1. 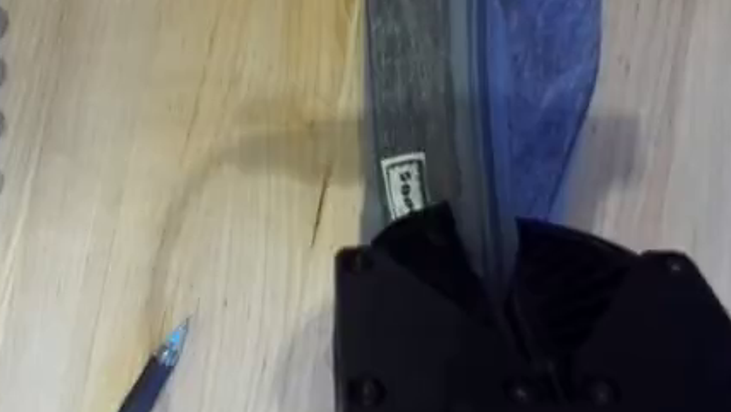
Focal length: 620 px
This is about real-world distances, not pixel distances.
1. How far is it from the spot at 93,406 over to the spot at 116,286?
5.4 centimeters
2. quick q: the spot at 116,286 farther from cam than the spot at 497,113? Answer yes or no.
yes
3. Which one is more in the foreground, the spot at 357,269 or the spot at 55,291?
the spot at 357,269
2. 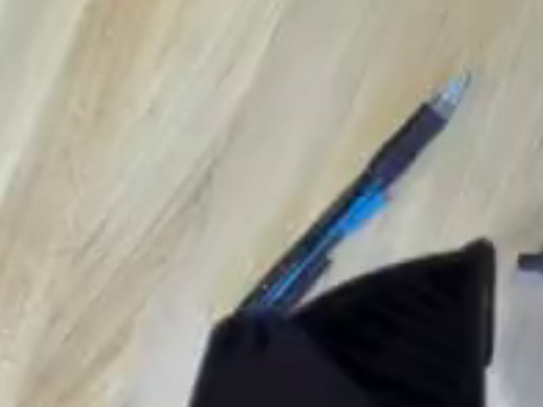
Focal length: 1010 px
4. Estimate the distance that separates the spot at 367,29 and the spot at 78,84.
13.5 centimeters
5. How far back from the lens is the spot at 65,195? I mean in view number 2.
46.8 centimeters
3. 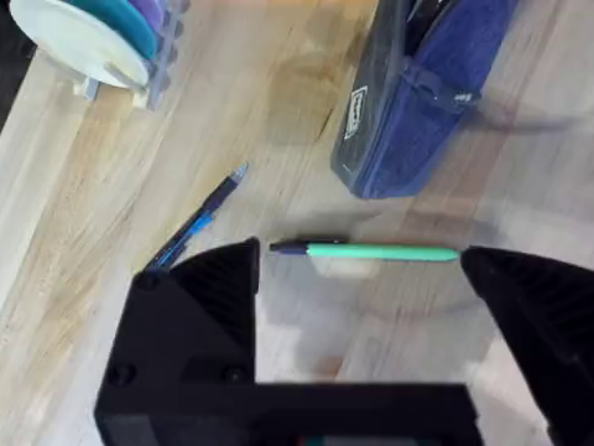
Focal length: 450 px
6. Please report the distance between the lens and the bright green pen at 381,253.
35.9 centimeters
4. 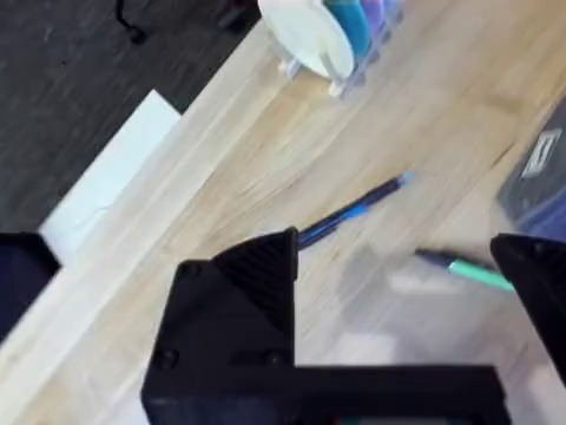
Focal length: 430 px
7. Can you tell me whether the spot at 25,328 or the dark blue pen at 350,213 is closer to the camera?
the dark blue pen at 350,213
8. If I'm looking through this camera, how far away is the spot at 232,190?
47.4 centimeters
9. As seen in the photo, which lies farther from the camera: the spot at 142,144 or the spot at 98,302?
the spot at 142,144
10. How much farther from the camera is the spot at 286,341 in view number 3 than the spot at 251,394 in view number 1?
10.4 centimeters
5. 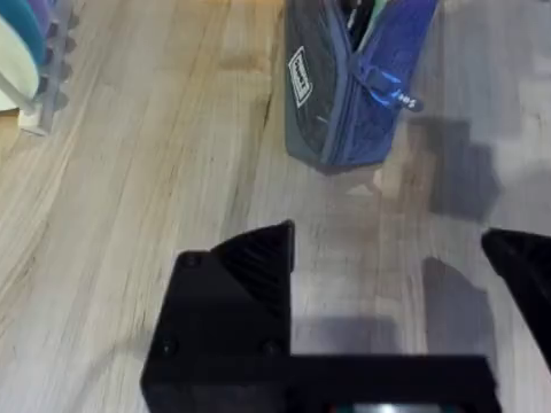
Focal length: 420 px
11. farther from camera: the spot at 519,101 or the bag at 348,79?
the spot at 519,101
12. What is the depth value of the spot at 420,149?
31.0 centimeters
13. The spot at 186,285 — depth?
13.7 centimeters
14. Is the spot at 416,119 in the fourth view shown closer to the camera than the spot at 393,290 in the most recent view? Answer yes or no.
no
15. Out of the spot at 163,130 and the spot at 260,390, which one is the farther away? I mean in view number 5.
the spot at 163,130
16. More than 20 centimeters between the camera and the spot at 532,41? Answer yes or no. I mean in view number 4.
yes
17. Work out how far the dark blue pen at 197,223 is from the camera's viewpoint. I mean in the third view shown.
38.9 centimeters
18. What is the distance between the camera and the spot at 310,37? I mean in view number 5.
26.7 centimeters
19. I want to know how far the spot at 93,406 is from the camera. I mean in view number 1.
27.5 centimeters
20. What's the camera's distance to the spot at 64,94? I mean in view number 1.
28.4 centimeters
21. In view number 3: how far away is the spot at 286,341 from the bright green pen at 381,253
10.6 centimeters
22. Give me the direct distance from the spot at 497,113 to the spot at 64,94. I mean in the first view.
21.1 centimeters
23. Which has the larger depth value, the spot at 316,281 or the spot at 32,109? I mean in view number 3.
the spot at 32,109
